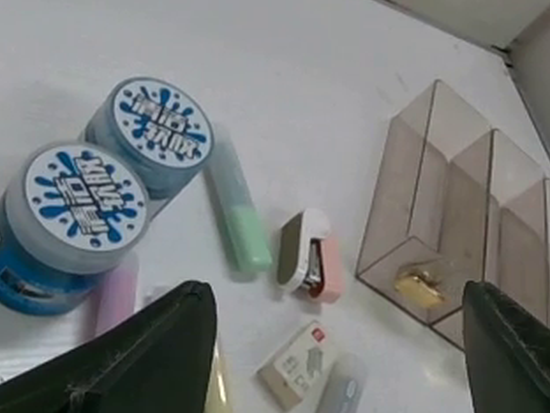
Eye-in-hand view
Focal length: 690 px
Q1. How much length does the pink stapler @ <311, 265> have?
A1. 6.2cm

Q2. Is the breadth of the pink stapler @ <311, 265> smaller than 2cm?
A2. nope

Q3. Tell me the distance between the pink stapler @ <311, 265> and the green highlighter @ <240, 216>.
A3. 5.9cm

Q4. Estimate depth: the green highlighter @ <240, 216>.
A4. 45.7cm

